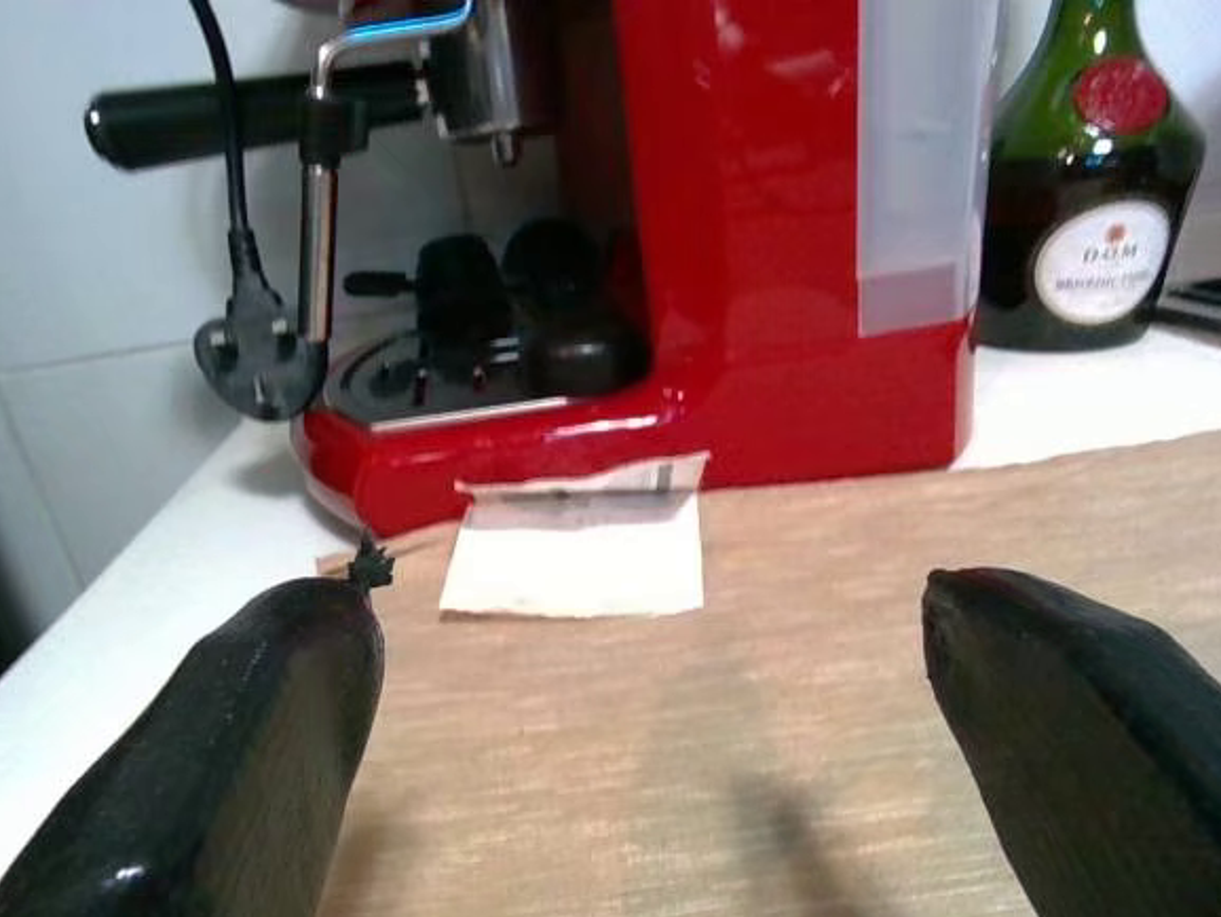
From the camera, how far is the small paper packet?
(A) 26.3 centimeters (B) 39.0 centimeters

(A)

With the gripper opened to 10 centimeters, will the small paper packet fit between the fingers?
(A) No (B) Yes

(B)

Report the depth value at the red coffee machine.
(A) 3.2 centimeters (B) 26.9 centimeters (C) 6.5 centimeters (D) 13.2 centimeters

(B)

